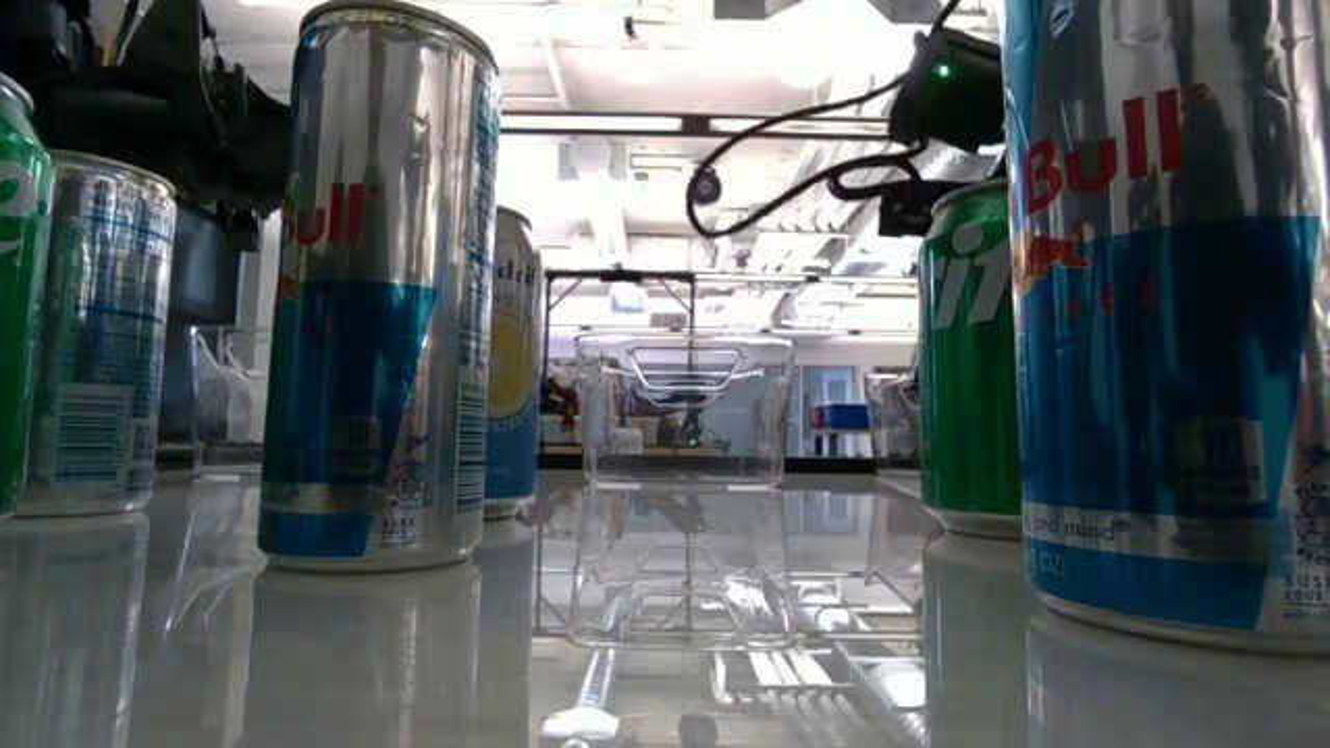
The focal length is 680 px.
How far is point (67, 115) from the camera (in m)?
0.367
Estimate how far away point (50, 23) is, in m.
0.382
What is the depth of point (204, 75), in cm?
33.5
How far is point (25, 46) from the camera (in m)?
0.378
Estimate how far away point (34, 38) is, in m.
0.374
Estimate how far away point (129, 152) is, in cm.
38.2
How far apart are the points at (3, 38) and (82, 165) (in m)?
0.072
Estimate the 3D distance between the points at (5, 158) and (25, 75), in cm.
6.1
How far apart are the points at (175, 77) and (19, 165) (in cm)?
12.1
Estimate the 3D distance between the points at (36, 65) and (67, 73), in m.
0.020
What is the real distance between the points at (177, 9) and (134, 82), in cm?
7.9
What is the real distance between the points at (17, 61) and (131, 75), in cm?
5.5
